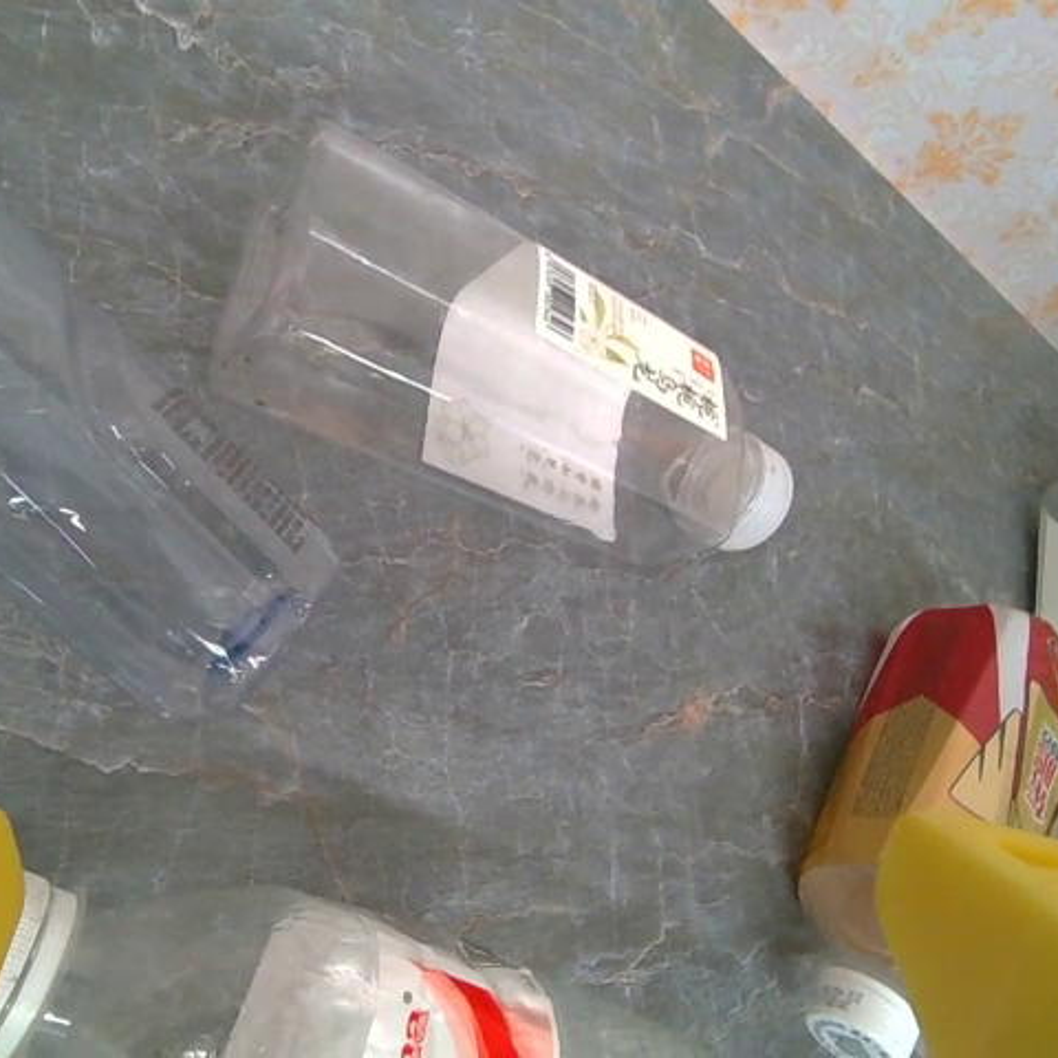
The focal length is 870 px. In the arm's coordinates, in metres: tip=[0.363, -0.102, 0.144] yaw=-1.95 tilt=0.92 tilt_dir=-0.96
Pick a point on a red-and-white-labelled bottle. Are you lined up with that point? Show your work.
Red-and-white-labelled bottle: at (384, 1003)
Where the gripper would land, going straight down: (118, 813)
Error right in the picture ~ 0.036 m
Error up in the picture ~ -0.034 m
Picture right, in the arm's axes = (cos(yaw), sin(yaw)) = (cos(-1.95), sin(-1.95)) = (-0.370, -0.929)
Picture up, in the arm's axes = (-sin(yaw), cos(yaw)) = (0.929, -0.370)
Move = error right * picture right + error up * picture up = 0.036 * (-0.370, -0.929) + (-0.034) * (0.929, -0.370) = (-0.045, -0.021) m
Goal = tip + move = (0.363, -0.102) + (-0.045, -0.021) = (0.318, -0.123) m
Distance to move = sqrt((-0.045)**2 + (-0.021)**2) = 0.050 m
Lined up (within 0.02 m)? 0.050 >= 0.02, so no
